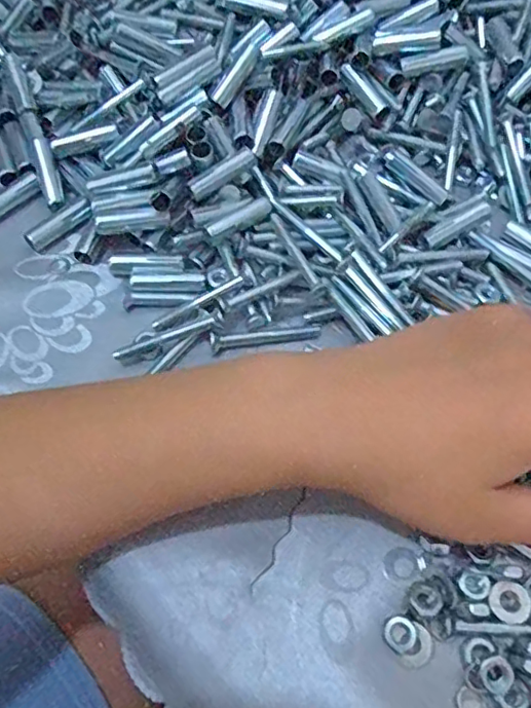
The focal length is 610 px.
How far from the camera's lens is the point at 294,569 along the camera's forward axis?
26.4cm

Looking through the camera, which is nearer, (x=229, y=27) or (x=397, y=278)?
(x=397, y=278)

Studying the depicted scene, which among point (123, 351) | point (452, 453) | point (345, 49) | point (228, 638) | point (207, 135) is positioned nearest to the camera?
point (452, 453)

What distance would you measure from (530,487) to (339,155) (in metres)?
0.233

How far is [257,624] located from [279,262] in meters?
0.177

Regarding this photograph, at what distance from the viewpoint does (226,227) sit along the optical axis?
1.060ft

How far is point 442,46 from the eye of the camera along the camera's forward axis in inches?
14.16

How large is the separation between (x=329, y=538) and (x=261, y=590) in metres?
0.037

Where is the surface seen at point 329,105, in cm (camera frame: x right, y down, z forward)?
(3.9, -15.2, 37.3)

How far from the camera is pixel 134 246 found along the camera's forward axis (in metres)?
0.331

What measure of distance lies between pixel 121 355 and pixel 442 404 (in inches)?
6.17

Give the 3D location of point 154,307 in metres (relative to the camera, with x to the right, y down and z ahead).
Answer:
(-0.058, -0.024, 0.316)

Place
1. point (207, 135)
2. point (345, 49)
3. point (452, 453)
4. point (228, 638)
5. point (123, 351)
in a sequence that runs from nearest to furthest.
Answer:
1. point (452, 453)
2. point (228, 638)
3. point (123, 351)
4. point (207, 135)
5. point (345, 49)

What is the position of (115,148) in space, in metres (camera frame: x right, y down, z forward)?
(-0.086, -0.118, 0.347)

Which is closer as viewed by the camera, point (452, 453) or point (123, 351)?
point (452, 453)

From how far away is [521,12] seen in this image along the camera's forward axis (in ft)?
1.217

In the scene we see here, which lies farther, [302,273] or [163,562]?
[302,273]

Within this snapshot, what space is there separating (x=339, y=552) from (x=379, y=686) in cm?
5.2

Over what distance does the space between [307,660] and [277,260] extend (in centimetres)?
19.1

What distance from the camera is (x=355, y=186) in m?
0.330

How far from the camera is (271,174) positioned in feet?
1.177

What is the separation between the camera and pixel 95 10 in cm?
38.6

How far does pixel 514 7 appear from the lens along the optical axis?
1.232 feet
